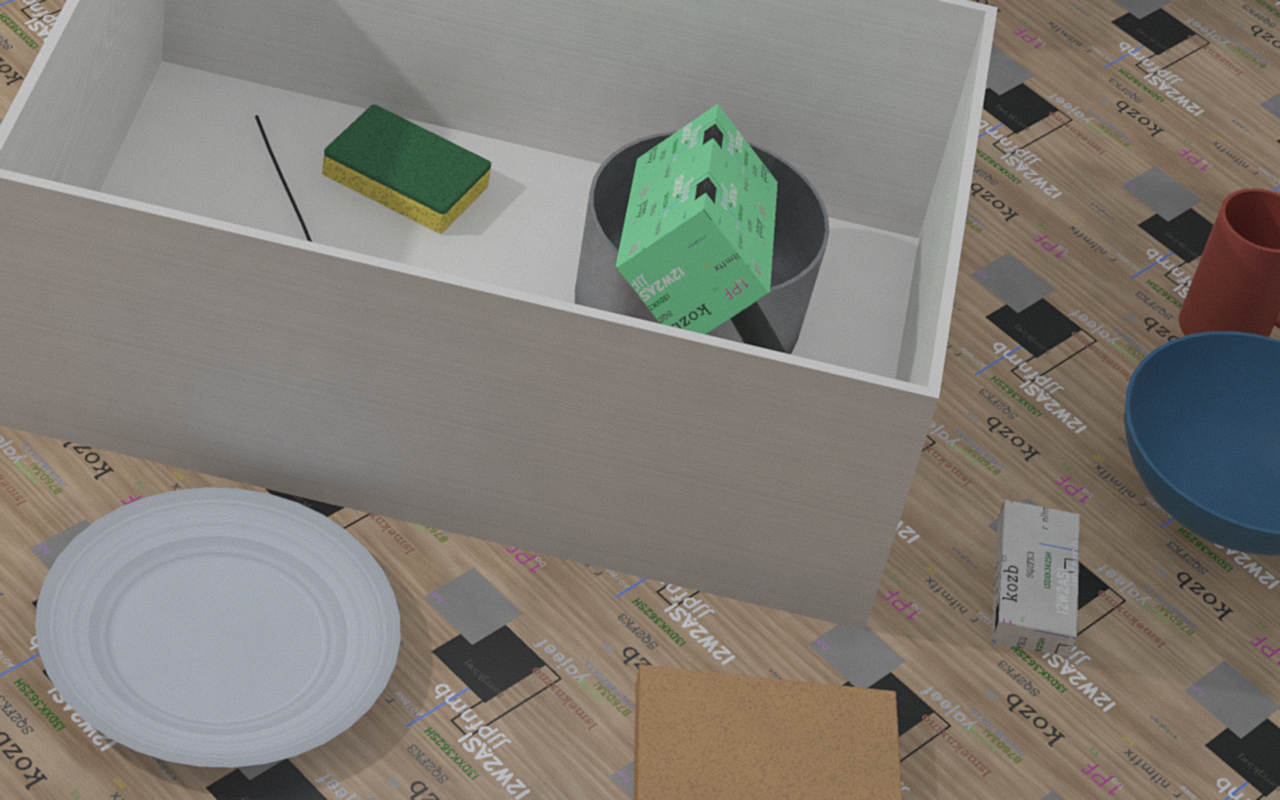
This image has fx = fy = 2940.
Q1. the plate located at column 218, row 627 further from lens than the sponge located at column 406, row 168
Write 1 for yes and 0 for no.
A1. 0

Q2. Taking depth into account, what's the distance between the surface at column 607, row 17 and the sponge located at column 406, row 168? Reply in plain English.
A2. The segment joining the surface at column 607, row 17 and the sponge located at column 406, row 168 has a length of 0.18 m.

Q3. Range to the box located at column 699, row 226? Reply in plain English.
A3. The depth of the box located at column 699, row 226 is 1.87 m.

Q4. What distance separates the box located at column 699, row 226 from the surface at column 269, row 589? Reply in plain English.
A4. The segment joining the box located at column 699, row 226 and the surface at column 269, row 589 has a length of 0.36 m.

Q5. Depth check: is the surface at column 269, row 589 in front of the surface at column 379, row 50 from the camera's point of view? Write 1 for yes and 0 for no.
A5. 1

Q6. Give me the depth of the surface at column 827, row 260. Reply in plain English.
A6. The distance from the camera to the surface at column 827, row 260 is 2.18 m.

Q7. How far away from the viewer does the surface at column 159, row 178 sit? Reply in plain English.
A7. The surface at column 159, row 178 lies at roughly 2.13 m from the camera.

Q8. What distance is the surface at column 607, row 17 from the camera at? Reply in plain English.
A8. Seen from the camera, the surface at column 607, row 17 lies at a depth of 2.12 m.

